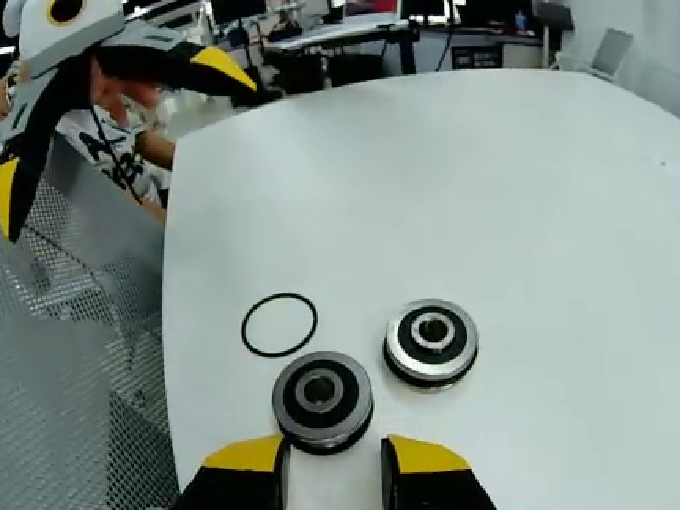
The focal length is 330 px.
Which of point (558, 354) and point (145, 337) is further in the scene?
point (145, 337)

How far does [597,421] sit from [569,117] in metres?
0.48

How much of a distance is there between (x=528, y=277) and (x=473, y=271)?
36mm

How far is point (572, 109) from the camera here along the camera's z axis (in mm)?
435

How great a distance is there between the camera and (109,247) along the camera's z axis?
0.726 feet

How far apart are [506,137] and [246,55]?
12.320 ft

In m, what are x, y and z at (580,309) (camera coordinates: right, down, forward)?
(0.141, 0.030, 0.157)

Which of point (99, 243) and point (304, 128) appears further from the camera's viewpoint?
point (304, 128)

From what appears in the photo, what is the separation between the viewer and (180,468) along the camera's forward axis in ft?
0.39

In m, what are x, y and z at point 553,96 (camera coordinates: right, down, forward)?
(0.406, -0.309, 0.491)

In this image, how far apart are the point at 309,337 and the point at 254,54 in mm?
3968

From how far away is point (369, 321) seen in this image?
174 mm

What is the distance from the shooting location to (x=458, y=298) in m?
0.18

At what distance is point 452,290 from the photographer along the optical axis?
0.18 metres

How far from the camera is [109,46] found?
15.2cm

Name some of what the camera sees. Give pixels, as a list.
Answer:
- ring (280, 325)

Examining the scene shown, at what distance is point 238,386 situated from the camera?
152mm

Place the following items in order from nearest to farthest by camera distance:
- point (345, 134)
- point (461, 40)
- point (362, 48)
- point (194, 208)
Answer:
point (194, 208), point (345, 134), point (461, 40), point (362, 48)
